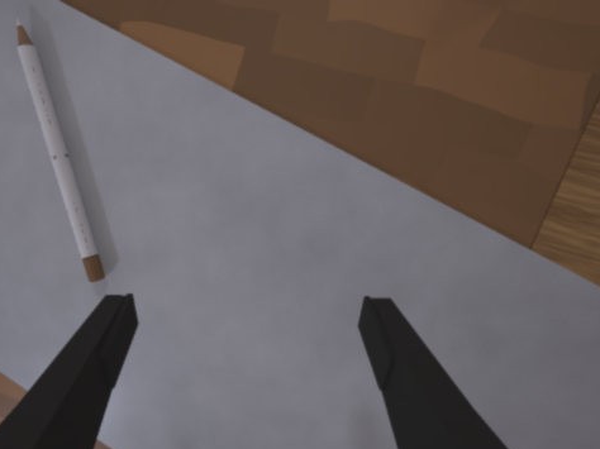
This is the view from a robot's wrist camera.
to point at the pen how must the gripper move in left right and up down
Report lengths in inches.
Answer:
4.1 in to the left; 1.1 in up
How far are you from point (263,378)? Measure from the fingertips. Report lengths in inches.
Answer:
3.4 in
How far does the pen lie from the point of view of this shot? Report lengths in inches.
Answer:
7.7 in
